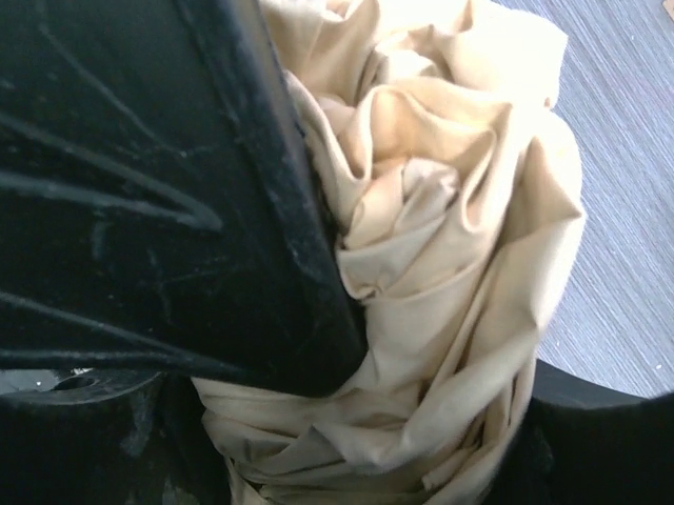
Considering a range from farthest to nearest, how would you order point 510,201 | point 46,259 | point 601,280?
1. point 601,280
2. point 510,201
3. point 46,259

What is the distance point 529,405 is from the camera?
0.214 feet

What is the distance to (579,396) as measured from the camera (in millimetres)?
69

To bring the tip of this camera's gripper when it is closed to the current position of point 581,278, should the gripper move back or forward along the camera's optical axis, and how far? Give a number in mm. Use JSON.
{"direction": "forward", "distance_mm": 165}

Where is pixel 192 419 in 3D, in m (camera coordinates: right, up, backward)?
(-0.027, -0.031, -0.086)

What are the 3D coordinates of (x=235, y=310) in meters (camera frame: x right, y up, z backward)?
(-0.013, -0.008, -0.061)

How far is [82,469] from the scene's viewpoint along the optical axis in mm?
57

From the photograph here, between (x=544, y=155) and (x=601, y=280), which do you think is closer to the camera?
(x=544, y=155)

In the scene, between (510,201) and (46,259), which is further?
(510,201)

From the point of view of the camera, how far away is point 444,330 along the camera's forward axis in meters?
0.069

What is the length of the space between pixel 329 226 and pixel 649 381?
0.363 m

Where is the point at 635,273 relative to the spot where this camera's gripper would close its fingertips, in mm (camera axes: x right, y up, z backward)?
(219, 2, -178)

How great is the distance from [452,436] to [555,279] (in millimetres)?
29

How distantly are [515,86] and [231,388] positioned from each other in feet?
0.219

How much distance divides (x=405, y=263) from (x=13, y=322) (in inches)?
1.92

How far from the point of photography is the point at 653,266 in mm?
332

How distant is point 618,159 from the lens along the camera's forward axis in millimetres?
327

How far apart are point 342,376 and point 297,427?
0.013m

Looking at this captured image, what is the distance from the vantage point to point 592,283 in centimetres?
31.7

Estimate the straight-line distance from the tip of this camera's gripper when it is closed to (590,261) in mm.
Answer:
245

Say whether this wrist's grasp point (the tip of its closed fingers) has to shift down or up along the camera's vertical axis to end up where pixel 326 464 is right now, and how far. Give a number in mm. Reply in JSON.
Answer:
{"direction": "down", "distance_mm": 19}

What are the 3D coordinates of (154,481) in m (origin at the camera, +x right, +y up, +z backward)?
(-0.028, -0.036, -0.071)

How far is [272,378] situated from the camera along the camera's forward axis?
0.225 feet

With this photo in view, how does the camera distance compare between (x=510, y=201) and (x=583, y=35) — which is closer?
(x=510, y=201)

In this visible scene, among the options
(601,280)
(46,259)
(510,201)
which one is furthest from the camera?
(601,280)

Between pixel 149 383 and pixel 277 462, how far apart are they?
0.085 feet

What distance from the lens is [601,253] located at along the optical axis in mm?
320
